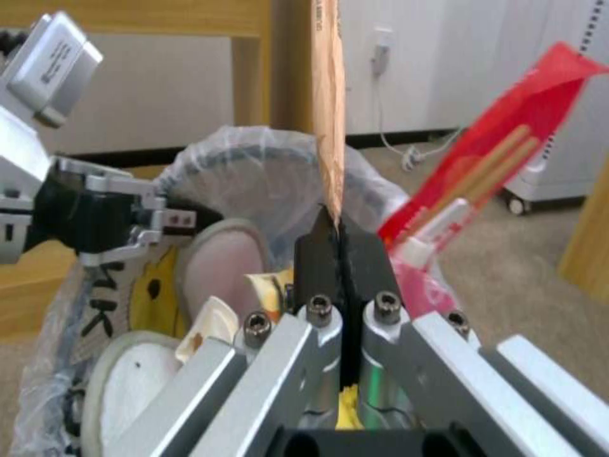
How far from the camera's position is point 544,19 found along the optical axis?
91.1 cm

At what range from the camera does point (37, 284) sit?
548 millimetres

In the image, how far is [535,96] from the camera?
0.412ft

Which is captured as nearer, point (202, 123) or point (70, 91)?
point (70, 91)

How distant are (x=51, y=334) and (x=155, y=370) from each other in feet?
0.188

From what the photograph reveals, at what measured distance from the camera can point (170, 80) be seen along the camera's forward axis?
3.495 ft

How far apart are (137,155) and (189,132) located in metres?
0.194

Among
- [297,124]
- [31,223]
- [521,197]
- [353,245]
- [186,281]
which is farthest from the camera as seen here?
[521,197]

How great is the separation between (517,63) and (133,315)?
1.216 m

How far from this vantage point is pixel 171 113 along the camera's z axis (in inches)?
43.55

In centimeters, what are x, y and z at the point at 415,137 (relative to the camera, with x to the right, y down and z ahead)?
(55.0, -33.2, 150.7)

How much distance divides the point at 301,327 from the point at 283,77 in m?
0.707

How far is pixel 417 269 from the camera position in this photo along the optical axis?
156 mm

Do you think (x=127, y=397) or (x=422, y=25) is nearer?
(x=127, y=397)

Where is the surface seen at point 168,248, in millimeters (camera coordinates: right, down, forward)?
(-106, 12, 239)

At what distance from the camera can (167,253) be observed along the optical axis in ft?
0.796

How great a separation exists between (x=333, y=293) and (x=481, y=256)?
899 mm

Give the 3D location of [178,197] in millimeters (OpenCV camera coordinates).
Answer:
(-89, -16, 219)

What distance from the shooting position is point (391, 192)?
0.211m

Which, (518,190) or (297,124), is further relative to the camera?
(518,190)

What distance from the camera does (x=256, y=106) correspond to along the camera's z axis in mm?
594

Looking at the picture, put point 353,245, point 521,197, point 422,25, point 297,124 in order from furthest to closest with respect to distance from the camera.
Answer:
point 422,25 > point 521,197 > point 297,124 > point 353,245

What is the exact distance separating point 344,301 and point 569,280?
97.0 centimetres
